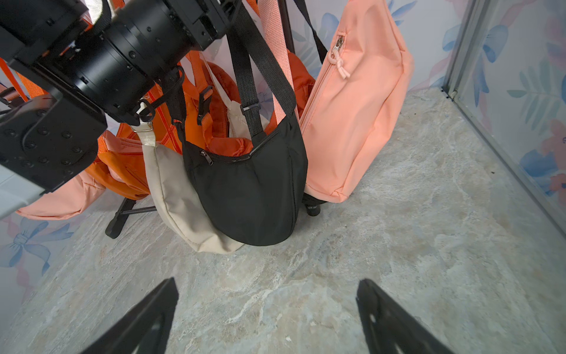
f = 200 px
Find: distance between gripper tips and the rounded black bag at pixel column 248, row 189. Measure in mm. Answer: The gap is 245 millimetres.
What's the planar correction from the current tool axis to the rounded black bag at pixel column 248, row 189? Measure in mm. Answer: Shift 40 millimetres left and 79 millimetres down.
